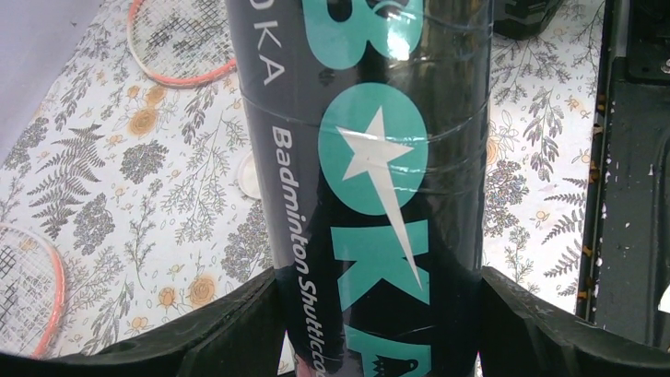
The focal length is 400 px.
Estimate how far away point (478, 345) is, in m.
0.129
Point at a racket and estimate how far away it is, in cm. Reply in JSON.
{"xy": [30, 265], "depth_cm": 44.5}
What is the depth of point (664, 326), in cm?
31.3
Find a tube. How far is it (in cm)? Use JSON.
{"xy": [365, 69], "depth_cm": 7.8}
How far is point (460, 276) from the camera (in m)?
0.107
